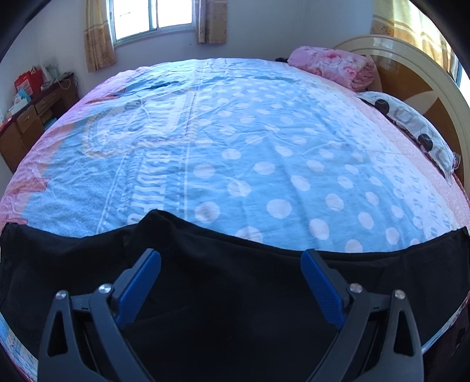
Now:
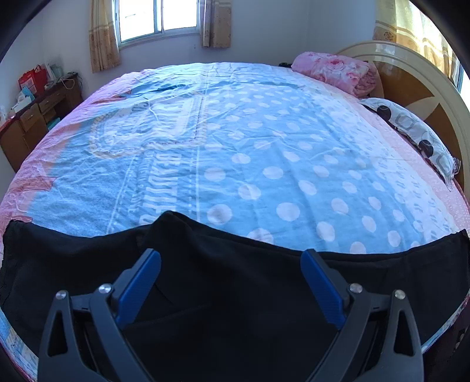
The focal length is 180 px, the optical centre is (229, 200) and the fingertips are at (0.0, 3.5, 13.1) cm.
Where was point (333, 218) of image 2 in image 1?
[327, 215]
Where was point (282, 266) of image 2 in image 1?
[271, 266]
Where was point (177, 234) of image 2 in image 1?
[162, 233]
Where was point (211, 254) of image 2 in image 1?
[196, 253]
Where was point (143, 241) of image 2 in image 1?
[129, 241]
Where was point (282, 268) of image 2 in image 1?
[271, 268]
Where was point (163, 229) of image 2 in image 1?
[147, 228]
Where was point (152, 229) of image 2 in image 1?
[137, 229]
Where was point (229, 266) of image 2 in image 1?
[215, 267]
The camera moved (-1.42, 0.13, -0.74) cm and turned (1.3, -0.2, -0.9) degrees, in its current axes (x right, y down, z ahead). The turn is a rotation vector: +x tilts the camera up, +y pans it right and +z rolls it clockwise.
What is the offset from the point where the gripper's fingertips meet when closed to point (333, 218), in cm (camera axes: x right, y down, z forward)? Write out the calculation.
Same point in image 1: (327, 215)
Lens distortion: too large to triangulate
Estimated depth ~ 22.1 cm
Right of the camera ~ 14.5 cm
Down from the camera ~ 2.4 cm
Offset = (right, down, depth) - fingertips = (14.5, 2.4, 22.1) - (0.0, 3.5, 13.1) = (14.5, -1.1, 9.0) cm
Would the fingertips close on that exact spot? no
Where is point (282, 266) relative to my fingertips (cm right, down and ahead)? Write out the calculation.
Same point in image 1: (271, 266)
Lens distortion: too large to triangulate
Estimated depth ~ 17.4 cm
Right of the camera ~ 5.5 cm
Down from the camera ~ 6.8 cm
Offset = (right, down, depth) - fingertips = (5.5, 6.8, 17.4) - (0.0, 3.5, 13.1) = (5.5, 3.3, 4.3) cm
Would the fingertips close on that exact spot? no
